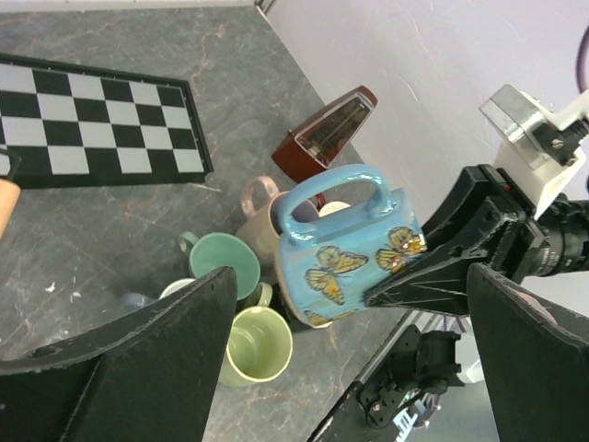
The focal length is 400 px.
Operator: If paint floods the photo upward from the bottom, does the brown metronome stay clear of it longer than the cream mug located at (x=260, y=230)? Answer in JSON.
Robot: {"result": "yes"}
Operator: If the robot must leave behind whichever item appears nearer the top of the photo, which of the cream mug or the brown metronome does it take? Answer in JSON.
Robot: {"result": "the cream mug"}
